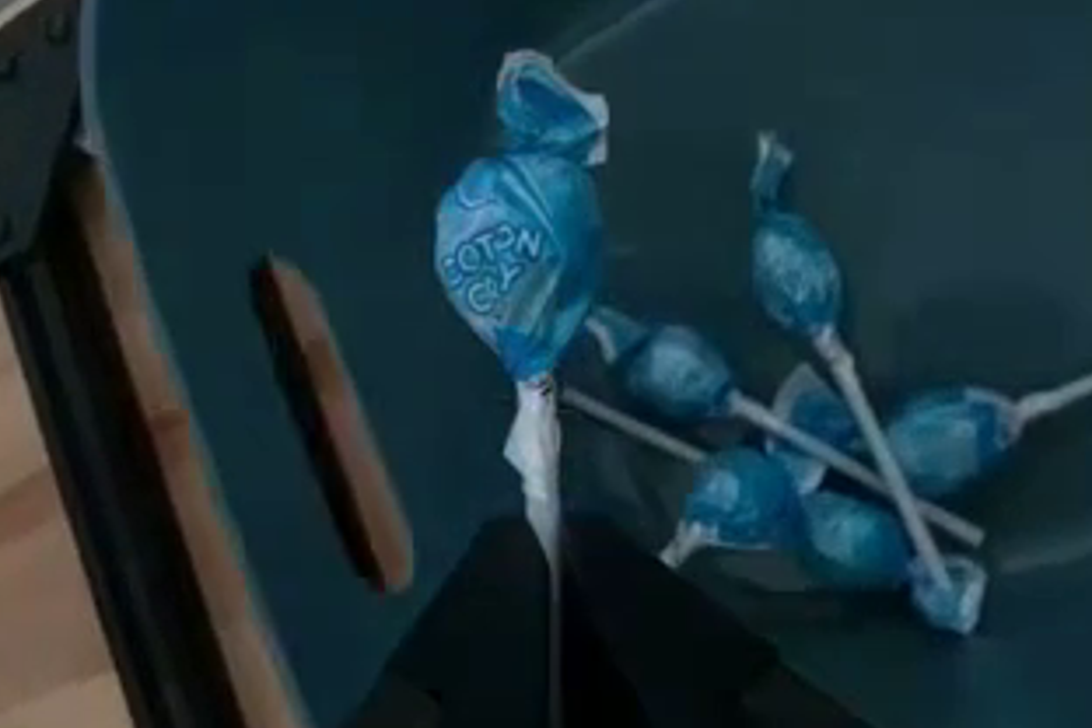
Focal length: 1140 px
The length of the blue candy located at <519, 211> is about 3.6 cm.
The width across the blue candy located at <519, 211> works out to 1.6 cm.
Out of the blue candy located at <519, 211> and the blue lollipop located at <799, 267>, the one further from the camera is the blue lollipop.
